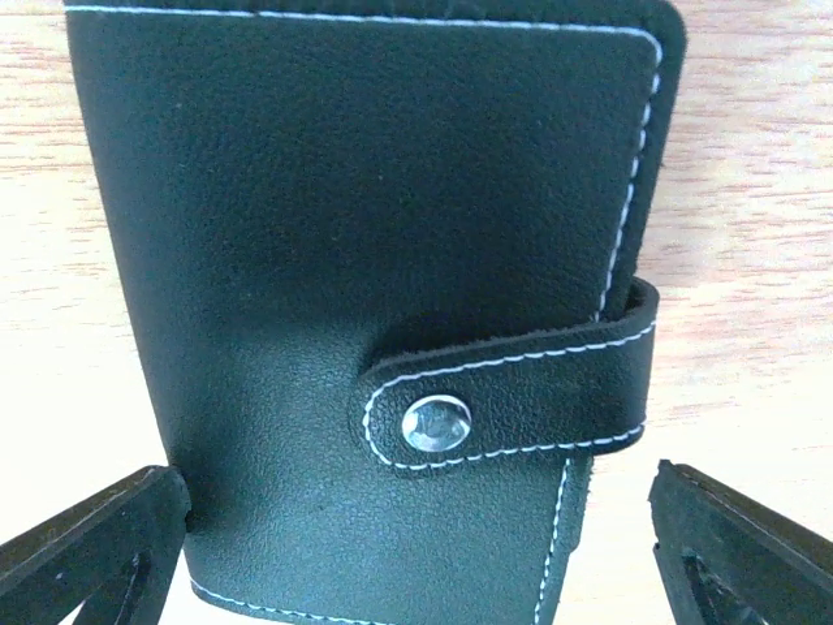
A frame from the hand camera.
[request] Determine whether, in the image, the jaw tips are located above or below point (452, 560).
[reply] Above.
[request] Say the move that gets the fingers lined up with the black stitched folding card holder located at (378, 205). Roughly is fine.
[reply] 0 cm to the left; 6 cm up.
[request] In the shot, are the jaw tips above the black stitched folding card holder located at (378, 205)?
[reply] No.
